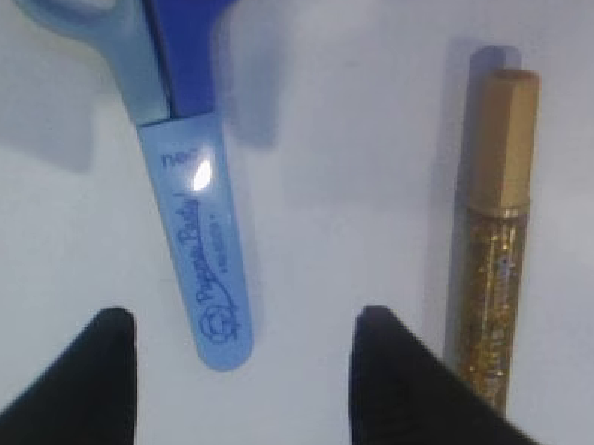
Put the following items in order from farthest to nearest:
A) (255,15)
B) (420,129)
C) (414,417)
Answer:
(420,129) → (255,15) → (414,417)

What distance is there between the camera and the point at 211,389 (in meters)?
0.194

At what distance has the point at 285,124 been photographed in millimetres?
167

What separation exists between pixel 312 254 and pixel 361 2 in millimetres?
62

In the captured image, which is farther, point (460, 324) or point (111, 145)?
point (460, 324)

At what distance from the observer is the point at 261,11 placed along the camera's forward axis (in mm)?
154

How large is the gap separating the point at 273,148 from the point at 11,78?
0.060m

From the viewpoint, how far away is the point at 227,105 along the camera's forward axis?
6.35 inches

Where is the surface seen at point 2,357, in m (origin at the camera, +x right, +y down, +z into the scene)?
(-0.072, 0.033, 0.177)

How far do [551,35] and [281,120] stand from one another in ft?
0.212

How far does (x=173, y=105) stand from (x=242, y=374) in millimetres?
77

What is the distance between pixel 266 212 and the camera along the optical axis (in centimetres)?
17.5

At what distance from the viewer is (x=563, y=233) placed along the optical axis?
196 millimetres

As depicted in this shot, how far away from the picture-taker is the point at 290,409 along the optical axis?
203mm

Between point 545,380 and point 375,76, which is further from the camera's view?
point 545,380

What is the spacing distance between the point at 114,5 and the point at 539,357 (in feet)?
0.484

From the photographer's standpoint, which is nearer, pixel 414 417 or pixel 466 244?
pixel 414 417

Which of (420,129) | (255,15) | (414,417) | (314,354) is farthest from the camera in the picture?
(314,354)

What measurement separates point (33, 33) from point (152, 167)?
3.8 centimetres

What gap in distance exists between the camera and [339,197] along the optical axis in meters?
0.178

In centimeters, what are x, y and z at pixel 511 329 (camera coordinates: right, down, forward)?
(5.2, 2.6, 19.0)

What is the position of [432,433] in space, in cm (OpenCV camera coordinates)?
(1.5, 2.3, 8.5)

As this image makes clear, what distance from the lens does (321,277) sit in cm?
18.7
